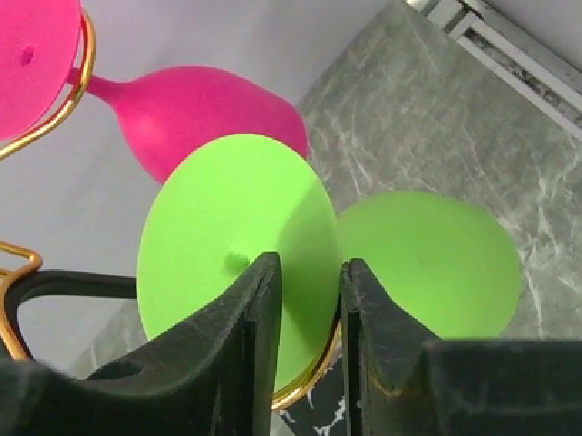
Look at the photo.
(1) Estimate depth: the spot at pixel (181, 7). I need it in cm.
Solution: approximately 38.7 centimeters
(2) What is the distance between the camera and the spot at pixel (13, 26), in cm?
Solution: approximately 23.9 centimeters
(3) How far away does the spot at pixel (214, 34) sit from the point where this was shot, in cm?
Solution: approximately 41.7 centimeters
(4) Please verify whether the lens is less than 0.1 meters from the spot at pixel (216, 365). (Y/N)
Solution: Y
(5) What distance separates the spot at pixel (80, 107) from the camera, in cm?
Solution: approximately 39.9 centimeters
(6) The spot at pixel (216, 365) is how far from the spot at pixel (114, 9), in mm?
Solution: approximately 337 millimeters
